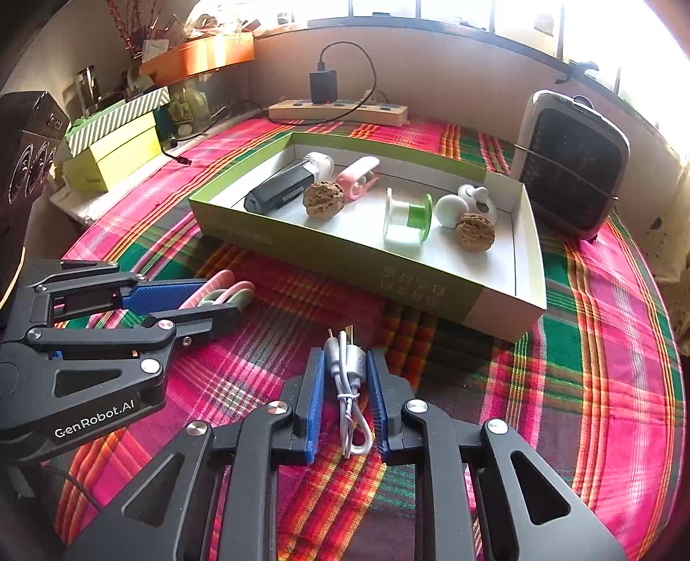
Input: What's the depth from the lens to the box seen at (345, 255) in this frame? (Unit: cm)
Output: 14 cm
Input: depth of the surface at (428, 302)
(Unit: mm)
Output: 136 mm
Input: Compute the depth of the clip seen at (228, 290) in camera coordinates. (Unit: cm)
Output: 13 cm
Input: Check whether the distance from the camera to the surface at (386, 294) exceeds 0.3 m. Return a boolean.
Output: false
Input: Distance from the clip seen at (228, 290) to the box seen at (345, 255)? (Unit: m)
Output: 0.06 m
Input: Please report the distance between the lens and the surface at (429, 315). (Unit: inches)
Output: 6 in
